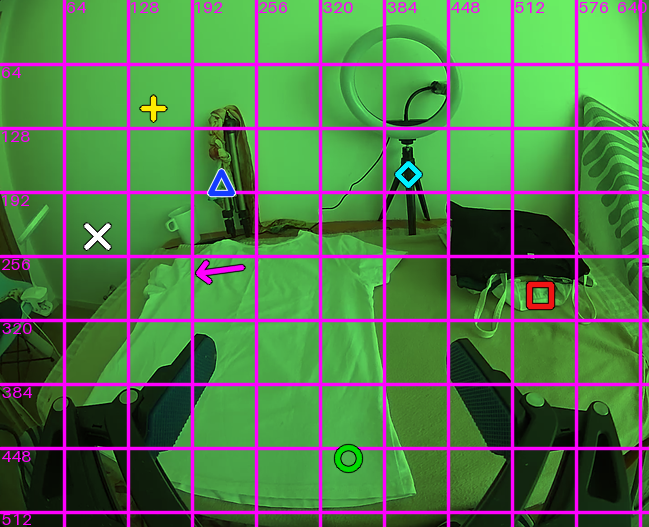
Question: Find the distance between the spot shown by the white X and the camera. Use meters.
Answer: 0.825

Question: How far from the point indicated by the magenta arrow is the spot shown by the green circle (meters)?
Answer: 0.466

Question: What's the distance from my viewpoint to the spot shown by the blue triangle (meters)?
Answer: 0.619

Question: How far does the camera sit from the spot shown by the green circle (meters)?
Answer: 0.205

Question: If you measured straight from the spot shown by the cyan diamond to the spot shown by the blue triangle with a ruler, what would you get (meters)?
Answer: 0.437

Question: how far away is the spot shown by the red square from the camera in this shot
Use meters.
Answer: 0.337

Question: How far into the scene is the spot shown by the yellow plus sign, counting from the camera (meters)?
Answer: 0.574

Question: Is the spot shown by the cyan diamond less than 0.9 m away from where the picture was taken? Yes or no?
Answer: Yes

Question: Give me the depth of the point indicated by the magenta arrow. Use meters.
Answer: 0.540

